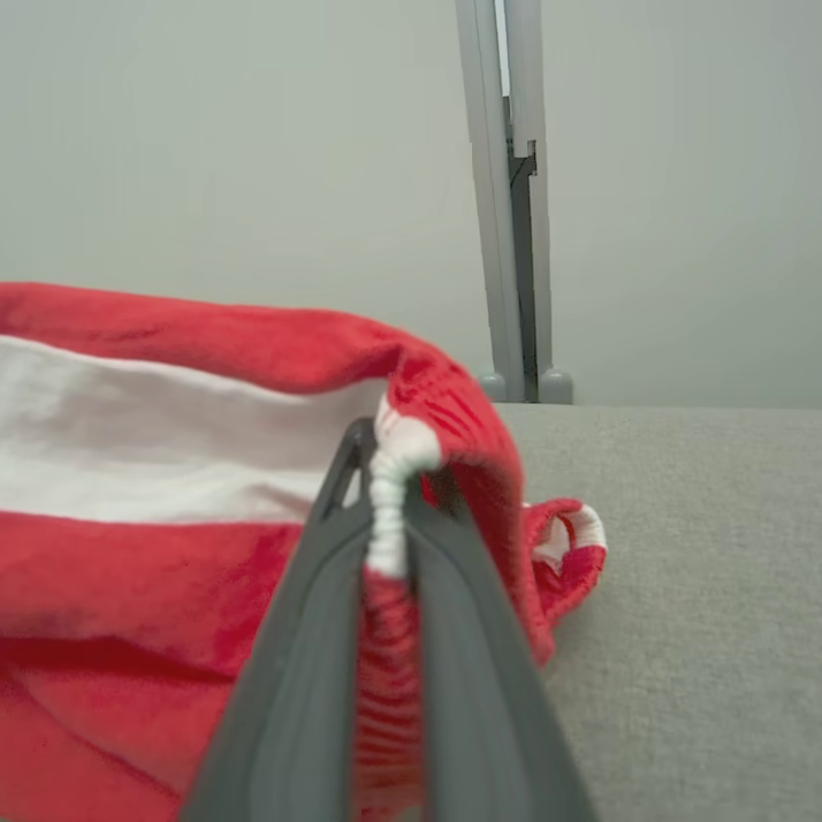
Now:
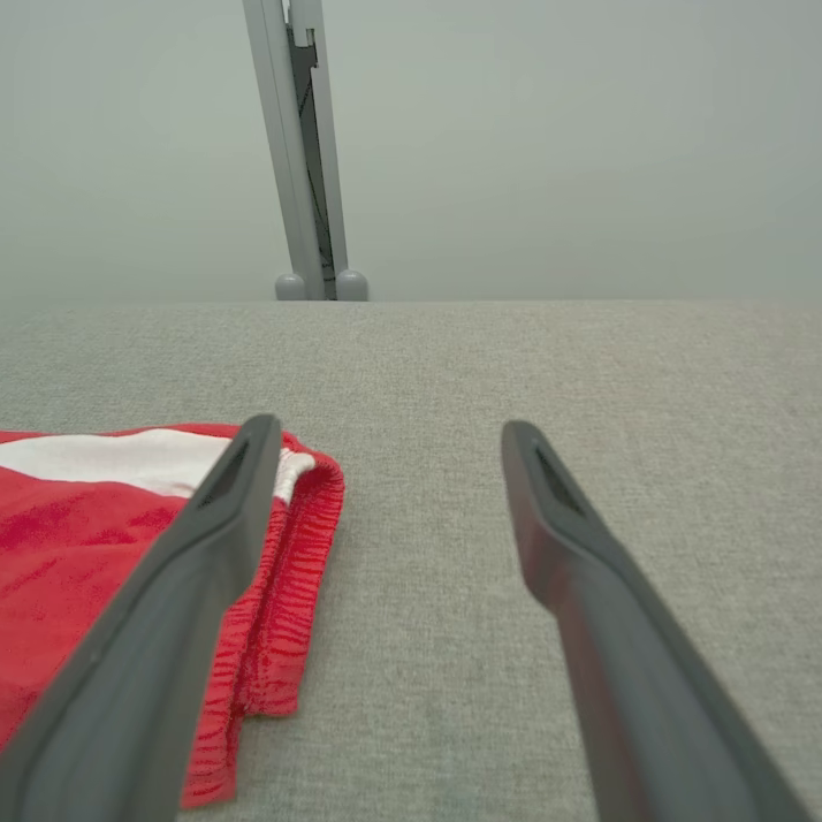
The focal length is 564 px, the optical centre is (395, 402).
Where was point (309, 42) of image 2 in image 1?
[529, 152]
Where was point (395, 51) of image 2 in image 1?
[619, 155]
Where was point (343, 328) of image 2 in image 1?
[595, 437]
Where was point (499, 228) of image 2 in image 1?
[726, 327]
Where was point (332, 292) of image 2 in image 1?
[533, 391]
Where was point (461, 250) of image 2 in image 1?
[680, 350]
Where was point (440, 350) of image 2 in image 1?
[722, 468]
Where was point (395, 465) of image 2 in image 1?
[711, 612]
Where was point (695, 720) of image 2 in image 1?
on the gripper
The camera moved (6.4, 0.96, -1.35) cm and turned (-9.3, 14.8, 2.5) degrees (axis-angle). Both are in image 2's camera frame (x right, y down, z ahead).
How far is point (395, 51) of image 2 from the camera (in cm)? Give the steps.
Same point in image 1: (619, 155)
Lens distortion: small
With the camera's turn undone = (619, 155) rotated by (9.3, -14.8, -2.5) degrees = (462, 51)
Shift in x = 462 − 395 = 67 px
Pixels from centre = 462 − 395 = 67 px
Depth = (focal length × move right − pixels from centre × move ahead) ÷ shift = (564 × 6.4 − 67 × (-1.35)) ÷ 67 = (3609.6 − (-90.45)) ÷ 67 = 3700.05 ÷ 67 = 55.2 cm
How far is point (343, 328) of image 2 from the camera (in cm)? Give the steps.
Same point in image 1: (595, 437)
Lens distortion: small
With the camera's turn undone = (595, 437) rotated by (9.3, -14.8, -2.5) degrees = (441, 340)
Shift in x = 441 − 343 = 98 px
Pixels from centre = 441 − 395 = 46 px
Depth = (focal length × move right − pixels from centre × move ahead) ÷ shift = (564 × 6.4 − 46 × (-1.35)) ÷ 98 = (3609.6 − (-62.1)) ÷ 98 = 3671.7 ÷ 98 = 37.5 cm
